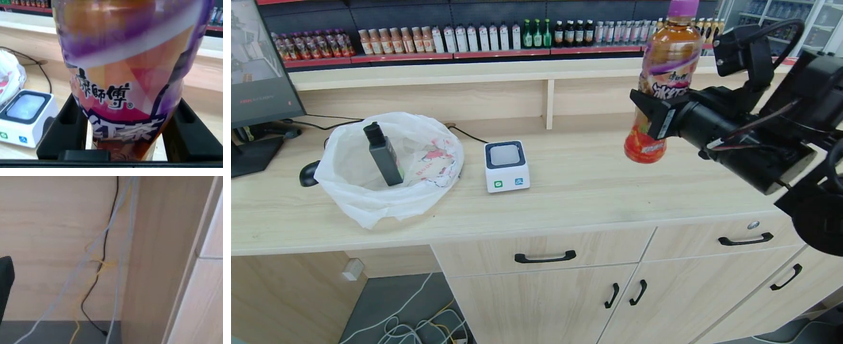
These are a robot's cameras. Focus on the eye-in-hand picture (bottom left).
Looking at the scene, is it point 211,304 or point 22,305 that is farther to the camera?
point 22,305

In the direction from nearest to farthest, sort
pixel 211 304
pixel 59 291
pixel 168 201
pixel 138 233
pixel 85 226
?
pixel 211 304, pixel 168 201, pixel 138 233, pixel 85 226, pixel 59 291

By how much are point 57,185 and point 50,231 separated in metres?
0.156

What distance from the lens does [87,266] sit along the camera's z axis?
1098 millimetres

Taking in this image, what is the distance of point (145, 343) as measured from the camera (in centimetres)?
75.0

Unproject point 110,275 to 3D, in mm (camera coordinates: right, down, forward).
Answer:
(-1, 54, 1128)

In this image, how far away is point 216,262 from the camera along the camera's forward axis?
0.440 m

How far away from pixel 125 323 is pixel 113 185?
18.60 inches

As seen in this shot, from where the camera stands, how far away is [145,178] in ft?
2.621

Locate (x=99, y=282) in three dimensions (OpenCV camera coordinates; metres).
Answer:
(-0.040, 0.079, 1.151)

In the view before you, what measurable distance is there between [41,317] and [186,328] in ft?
2.750

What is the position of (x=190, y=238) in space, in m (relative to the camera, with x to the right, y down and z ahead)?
(0.106, -0.029, 0.449)

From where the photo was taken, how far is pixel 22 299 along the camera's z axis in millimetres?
1212

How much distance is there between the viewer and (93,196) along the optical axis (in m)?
0.925

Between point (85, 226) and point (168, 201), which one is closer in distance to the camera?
point (168, 201)

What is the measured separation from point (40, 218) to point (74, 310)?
1.381 ft

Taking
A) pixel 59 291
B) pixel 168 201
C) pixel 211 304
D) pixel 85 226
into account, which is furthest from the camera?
pixel 59 291

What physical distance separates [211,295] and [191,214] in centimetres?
12.7

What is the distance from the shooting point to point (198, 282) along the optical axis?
0.466 metres

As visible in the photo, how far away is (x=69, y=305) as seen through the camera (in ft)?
4.040

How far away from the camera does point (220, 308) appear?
0.507 m

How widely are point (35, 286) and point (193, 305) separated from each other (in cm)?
76.9
